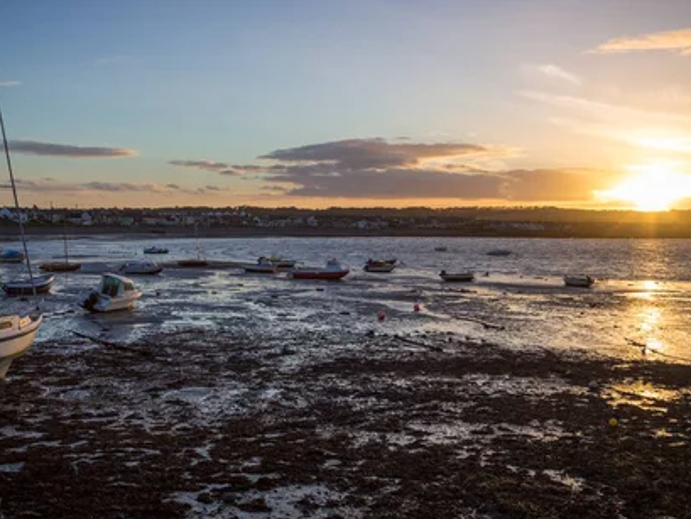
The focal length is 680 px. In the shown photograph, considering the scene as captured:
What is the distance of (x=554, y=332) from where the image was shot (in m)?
32.2

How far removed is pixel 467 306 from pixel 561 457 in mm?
28706

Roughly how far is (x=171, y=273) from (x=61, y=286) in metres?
16.6

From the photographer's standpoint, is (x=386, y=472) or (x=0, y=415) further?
(x=0, y=415)

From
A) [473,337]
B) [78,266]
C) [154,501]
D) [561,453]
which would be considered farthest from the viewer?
[78,266]

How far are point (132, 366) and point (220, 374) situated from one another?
3311 mm

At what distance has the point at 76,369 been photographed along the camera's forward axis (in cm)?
2177

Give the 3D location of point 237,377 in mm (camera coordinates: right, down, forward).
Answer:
(-3378, 3696, 21107)

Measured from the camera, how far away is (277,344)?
27384mm

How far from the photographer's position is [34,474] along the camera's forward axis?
40.1ft

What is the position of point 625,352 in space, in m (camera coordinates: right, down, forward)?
(10.94, 3.64, 26.97)

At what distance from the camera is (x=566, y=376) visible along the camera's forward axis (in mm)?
22145

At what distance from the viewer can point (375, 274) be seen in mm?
69977

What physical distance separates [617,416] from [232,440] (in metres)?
9.58

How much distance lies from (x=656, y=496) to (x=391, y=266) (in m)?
61.0

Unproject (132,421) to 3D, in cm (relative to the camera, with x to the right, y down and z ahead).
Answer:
(-507, 386, 1601)

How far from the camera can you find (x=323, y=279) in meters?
60.8

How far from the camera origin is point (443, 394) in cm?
1938

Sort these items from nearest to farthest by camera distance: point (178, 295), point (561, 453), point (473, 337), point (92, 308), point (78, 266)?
point (561, 453) < point (473, 337) < point (92, 308) < point (178, 295) < point (78, 266)

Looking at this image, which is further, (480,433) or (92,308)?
(92,308)

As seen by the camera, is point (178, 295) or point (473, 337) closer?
point (473, 337)

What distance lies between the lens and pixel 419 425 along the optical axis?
53.3 feet

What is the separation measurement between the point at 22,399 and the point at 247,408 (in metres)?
6.03
